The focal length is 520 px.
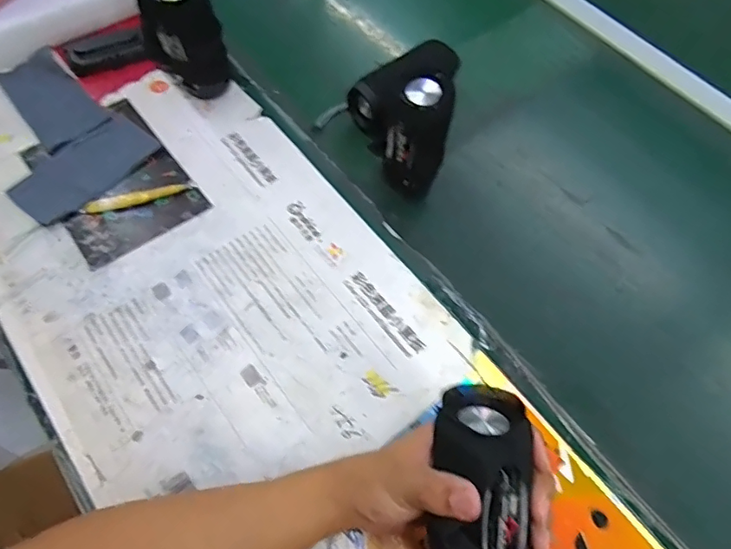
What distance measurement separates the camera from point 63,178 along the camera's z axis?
23.63 inches

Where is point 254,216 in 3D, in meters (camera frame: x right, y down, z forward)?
(-0.127, -0.066, 0.584)

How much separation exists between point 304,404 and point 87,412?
200 mm

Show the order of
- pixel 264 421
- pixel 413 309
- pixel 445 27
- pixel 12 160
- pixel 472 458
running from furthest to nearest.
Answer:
pixel 445 27, pixel 12 160, pixel 413 309, pixel 264 421, pixel 472 458

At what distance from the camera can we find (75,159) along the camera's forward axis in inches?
23.85

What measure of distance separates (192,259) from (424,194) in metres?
0.279

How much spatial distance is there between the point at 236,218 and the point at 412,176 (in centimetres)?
20.6

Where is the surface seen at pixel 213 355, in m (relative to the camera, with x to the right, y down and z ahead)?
(-0.151, 0.079, 0.507)

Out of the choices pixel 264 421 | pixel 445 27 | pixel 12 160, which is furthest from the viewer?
pixel 445 27

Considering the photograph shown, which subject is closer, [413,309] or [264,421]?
[264,421]

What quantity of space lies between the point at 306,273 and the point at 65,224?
0.273 m

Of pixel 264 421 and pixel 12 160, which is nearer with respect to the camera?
pixel 264 421

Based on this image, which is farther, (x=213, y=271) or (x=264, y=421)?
(x=213, y=271)

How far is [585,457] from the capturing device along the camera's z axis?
48.7 cm

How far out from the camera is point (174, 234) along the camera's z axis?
22.36 inches

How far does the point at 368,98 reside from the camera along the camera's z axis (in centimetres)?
64.9

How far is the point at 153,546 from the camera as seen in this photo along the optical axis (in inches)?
13.91

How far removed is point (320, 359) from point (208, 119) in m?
0.353

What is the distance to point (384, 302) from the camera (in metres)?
0.549

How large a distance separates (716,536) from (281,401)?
0.449 m

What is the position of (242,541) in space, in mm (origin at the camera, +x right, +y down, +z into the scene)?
(-89, 191, 369)

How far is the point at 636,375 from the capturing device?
0.617 meters

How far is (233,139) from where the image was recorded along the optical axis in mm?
636
